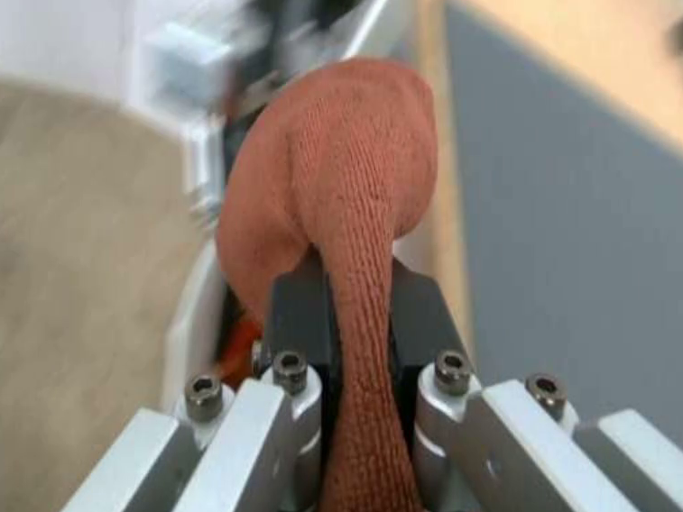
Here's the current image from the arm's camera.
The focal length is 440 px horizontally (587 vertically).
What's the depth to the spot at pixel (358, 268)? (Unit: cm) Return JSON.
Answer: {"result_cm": 11.2}
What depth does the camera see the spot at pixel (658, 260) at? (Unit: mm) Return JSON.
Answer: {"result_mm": 334}
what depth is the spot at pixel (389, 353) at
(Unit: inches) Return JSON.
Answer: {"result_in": 4.1}
